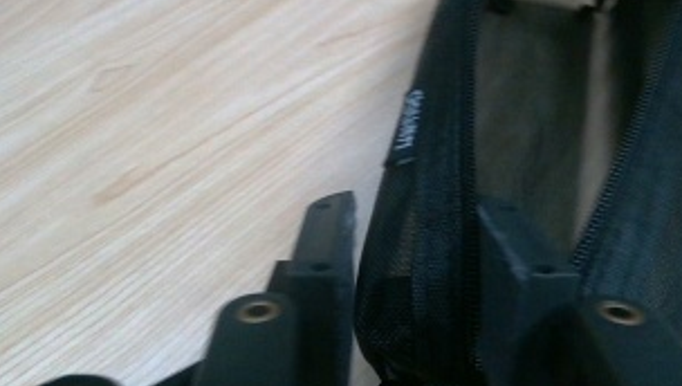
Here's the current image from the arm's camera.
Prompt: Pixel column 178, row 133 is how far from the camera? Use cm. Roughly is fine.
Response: It's 21 centimetres away.

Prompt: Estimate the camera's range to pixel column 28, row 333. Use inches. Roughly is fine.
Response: 6 inches from the camera.

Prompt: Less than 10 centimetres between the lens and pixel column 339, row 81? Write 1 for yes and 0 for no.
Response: 0

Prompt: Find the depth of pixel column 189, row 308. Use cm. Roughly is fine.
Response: Estimated at 16 centimetres.

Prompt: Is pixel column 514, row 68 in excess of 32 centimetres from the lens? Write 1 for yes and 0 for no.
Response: 0

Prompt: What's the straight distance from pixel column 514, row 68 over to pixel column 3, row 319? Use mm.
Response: Somewhere around 216 millimetres.

